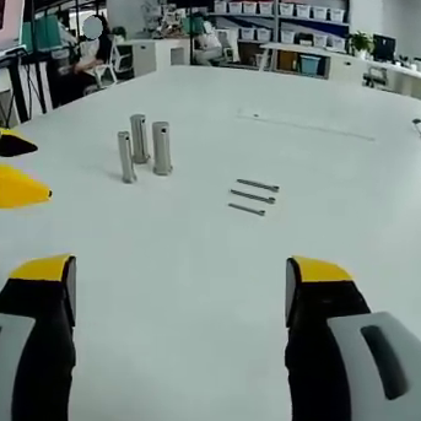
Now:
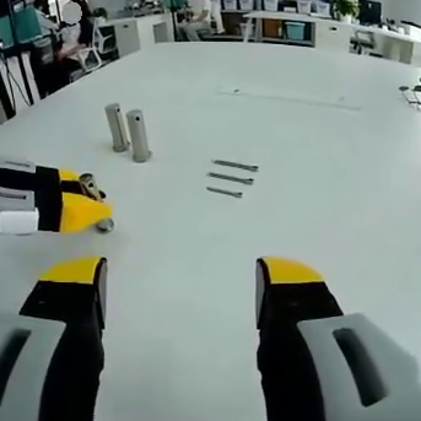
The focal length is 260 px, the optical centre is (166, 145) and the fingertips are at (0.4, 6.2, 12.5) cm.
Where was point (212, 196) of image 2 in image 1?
[234, 213]
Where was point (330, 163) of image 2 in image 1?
[348, 188]
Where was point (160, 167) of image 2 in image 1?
[181, 181]
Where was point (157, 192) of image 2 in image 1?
[178, 205]
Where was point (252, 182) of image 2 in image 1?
[273, 201]
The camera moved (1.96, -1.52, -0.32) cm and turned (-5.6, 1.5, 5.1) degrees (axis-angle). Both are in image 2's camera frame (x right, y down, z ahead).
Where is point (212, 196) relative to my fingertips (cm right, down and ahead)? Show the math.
In image 1: (234, 213)
Lens distortion: too large to triangulate
Estimated depth ≈ 26.3 cm
Right of the camera ≈ 4.8 cm
Down from the camera ≈ 5.3 cm
Offset = (right, down, depth) - fingertips = (4.8, 5.3, 26.3) - (0.4, 6.2, 12.5) = (4.4, -0.9, 13.8) cm
Is that point where the fingertips would close? no
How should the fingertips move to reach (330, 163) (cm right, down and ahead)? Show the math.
In image 1: (348, 188)
Lens distortion: too large to triangulate
Estimated depth ≈ 28.0 cm
Right of the camera ≈ 20.8 cm
Down from the camera ≈ 2.3 cm
Offset = (right, down, depth) - fingertips = (20.8, 2.3, 28.0) - (0.4, 6.2, 12.5) = (20.4, -3.9, 15.5) cm
Is that point where the fingertips would close? no
